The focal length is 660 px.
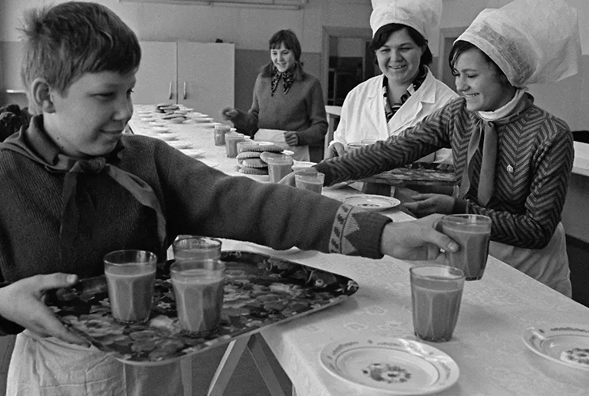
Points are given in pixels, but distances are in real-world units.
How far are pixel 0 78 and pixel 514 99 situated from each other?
7.77 metres

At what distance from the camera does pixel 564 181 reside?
2.03m

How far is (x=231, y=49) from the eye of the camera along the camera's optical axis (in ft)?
29.2

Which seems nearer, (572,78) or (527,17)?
(527,17)

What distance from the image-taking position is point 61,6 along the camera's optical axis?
1.28 m

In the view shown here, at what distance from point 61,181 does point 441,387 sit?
82cm

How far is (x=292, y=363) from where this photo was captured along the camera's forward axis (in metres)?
1.09

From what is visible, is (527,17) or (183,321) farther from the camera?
(527,17)

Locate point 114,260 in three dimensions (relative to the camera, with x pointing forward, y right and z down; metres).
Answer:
(1.17, -0.32, 0.11)

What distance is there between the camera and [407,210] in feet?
7.14

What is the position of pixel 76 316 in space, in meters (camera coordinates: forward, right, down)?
(1.15, -0.38, 0.21)

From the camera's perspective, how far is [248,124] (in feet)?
16.0

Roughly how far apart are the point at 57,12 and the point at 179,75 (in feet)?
24.9

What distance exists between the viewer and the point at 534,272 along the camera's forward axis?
2.09 meters

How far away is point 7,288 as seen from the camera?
112 cm

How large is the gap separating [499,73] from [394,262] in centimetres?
87

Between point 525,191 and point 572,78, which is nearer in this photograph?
point 525,191

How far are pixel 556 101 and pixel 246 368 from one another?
5.09 meters

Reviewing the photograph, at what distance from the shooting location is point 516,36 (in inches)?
82.0

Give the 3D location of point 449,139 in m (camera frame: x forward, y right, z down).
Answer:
(2.51, 0.58, -0.22)

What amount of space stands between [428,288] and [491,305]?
0.87 ft

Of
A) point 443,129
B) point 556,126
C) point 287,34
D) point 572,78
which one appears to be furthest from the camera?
point 572,78

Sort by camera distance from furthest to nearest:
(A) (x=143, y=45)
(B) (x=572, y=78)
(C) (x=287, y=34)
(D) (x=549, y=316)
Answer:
(A) (x=143, y=45)
(B) (x=572, y=78)
(C) (x=287, y=34)
(D) (x=549, y=316)
